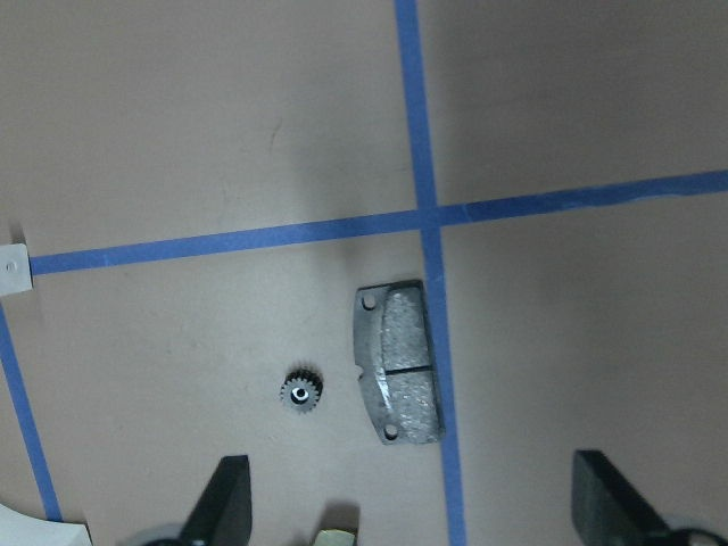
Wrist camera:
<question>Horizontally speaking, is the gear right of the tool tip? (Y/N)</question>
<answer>N.</answer>
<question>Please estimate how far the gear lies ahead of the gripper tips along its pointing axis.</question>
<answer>Approx. 12.5 centimetres.</answer>
